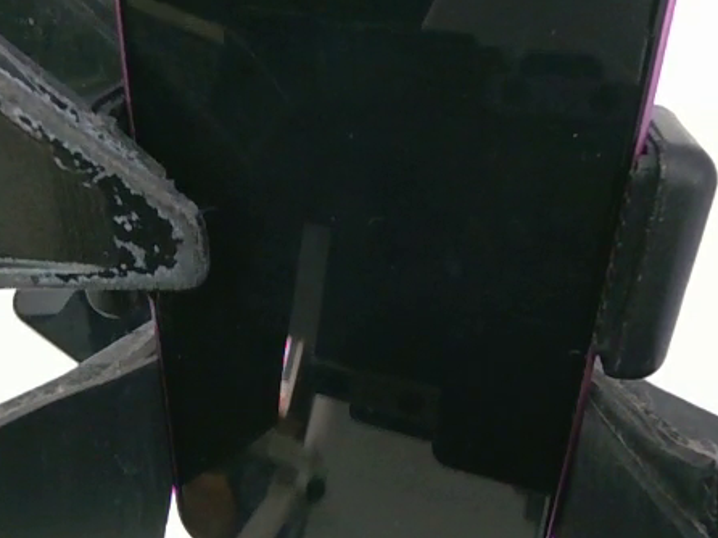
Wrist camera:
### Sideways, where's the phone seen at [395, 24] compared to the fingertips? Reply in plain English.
From here, 0.5 centimeters right.

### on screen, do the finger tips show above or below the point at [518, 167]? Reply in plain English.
In the camera image, the finger tips are below the point at [518, 167].

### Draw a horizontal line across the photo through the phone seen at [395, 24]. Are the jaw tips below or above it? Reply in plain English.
In the photo, the jaw tips are below the phone seen at [395, 24].

